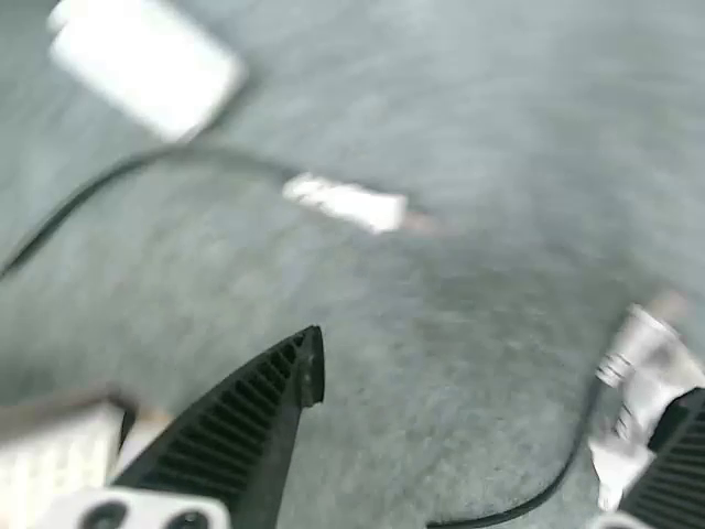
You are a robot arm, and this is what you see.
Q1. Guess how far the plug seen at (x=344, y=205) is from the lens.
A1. 19.7 centimeters

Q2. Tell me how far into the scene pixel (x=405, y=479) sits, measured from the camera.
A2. 23.6 centimeters

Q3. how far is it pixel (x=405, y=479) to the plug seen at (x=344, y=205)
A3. 13.4 centimeters

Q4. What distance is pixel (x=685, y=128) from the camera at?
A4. 21.8 centimeters

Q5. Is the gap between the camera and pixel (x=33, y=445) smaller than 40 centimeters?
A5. Yep

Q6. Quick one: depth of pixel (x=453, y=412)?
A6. 23.1 centimeters

